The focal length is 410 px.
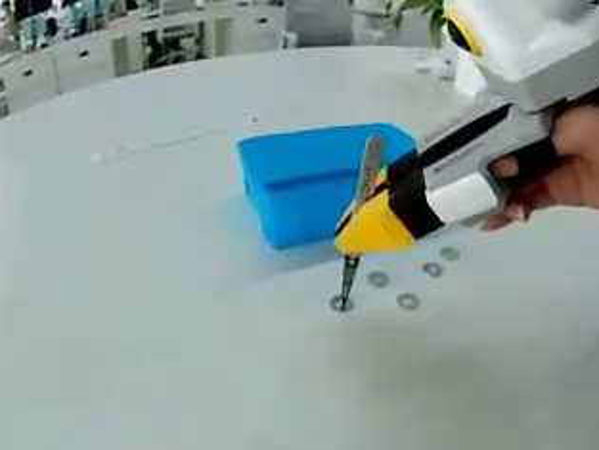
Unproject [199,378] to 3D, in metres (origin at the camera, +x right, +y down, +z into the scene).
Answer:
(-0.066, 0.093, 0.237)

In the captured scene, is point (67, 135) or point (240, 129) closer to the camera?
point (240, 129)

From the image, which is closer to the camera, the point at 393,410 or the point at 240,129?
the point at 393,410

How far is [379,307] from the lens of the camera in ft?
0.92

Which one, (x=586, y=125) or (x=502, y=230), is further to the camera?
(x=502, y=230)

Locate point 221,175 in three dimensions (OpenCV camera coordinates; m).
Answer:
(-0.090, -0.057, 0.454)

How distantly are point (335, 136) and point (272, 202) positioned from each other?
0.14 metres

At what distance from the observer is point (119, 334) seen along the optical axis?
0.880 ft

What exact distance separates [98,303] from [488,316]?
30.4cm

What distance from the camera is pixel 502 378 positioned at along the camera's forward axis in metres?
0.22

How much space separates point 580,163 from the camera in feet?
0.57

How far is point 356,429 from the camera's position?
202 mm

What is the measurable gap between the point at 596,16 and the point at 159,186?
0.42 m

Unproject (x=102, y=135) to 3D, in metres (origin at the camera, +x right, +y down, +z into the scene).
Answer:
(-0.330, -0.154, 0.604)

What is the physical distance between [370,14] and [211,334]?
9.711 feet

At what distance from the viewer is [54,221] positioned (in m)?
0.40

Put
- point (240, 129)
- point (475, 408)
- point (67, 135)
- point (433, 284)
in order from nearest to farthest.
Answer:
point (475, 408), point (433, 284), point (240, 129), point (67, 135)

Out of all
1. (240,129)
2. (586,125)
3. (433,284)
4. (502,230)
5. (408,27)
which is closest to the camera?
(586,125)

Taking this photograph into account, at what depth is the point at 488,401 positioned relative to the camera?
0.21 metres

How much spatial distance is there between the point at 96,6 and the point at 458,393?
5216 mm

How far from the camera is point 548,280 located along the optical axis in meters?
0.29

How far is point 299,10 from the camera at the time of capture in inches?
93.36

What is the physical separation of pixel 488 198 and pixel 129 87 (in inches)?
35.17
